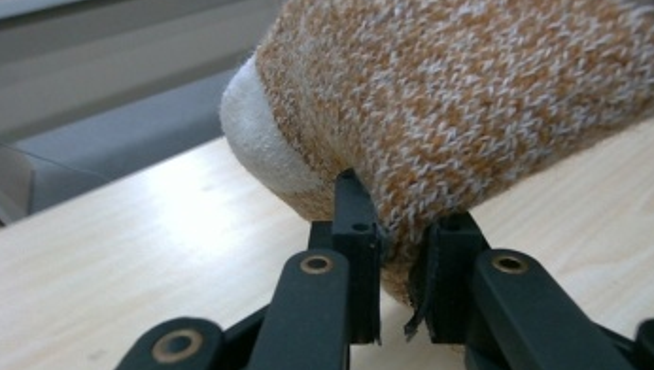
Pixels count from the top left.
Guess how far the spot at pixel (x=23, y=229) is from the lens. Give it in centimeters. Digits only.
38.1
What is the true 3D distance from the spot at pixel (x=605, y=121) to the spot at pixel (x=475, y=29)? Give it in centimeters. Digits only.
3.0
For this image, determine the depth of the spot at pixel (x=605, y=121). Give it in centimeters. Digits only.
7.1
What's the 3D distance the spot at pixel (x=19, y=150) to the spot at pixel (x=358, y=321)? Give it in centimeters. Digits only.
188.7
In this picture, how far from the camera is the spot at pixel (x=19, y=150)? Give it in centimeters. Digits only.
158.1
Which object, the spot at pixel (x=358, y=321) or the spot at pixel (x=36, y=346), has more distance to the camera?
spot at pixel (x=36, y=346)
